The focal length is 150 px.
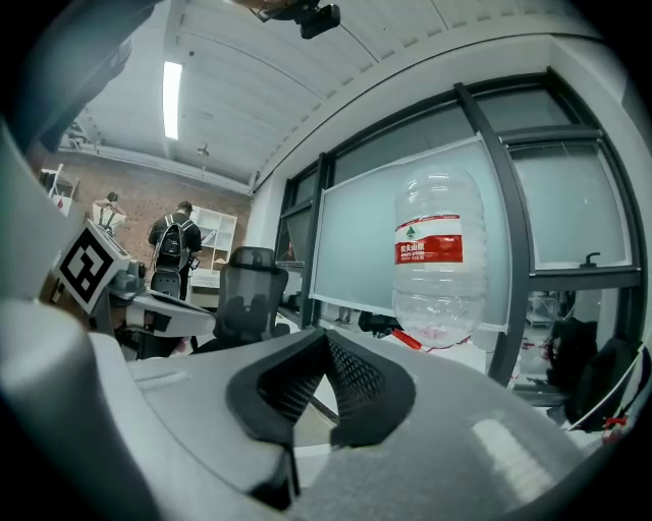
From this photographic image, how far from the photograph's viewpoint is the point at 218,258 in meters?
2.44

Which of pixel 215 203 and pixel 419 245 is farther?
pixel 215 203

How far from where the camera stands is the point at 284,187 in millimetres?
2382

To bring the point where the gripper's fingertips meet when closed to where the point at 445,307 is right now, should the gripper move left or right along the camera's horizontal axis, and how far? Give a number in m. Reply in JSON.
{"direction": "right", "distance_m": 0.239}

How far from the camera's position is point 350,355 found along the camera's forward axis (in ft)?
0.24

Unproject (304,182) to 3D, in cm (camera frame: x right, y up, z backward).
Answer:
(-34.6, 113.0, -225.3)

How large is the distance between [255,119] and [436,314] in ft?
8.08

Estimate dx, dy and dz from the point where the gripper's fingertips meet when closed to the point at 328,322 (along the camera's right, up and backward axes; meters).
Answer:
(0.030, -0.636, -1.402)

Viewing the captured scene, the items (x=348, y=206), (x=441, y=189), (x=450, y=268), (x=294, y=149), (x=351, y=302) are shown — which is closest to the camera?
(x=450, y=268)

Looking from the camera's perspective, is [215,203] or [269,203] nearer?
[269,203]

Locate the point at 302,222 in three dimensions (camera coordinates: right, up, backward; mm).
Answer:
(-322, 437, -2005)

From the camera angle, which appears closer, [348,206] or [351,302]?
[351,302]

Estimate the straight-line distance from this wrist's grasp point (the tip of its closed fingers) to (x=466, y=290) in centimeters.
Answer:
29.9

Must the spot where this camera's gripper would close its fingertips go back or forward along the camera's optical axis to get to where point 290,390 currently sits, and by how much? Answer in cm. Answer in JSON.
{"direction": "back", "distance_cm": 4.2}

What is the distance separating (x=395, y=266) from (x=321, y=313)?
54.59 inches

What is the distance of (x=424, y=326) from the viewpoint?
10.84 inches

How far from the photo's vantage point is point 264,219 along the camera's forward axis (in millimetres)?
2173

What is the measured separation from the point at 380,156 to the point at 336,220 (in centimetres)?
76.2

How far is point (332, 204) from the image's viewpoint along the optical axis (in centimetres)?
159.3

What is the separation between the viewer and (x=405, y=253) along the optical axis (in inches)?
12.73

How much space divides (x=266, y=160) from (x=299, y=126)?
0.94m

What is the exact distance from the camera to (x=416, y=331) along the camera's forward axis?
29.0 centimetres

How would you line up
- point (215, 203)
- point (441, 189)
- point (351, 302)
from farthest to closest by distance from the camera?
point (215, 203)
point (351, 302)
point (441, 189)

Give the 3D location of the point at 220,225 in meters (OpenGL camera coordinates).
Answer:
(-1.892, 0.534, -2.419)

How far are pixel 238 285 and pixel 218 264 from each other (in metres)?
1.96

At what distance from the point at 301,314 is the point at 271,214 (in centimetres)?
154.7

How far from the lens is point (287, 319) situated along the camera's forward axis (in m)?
1.86
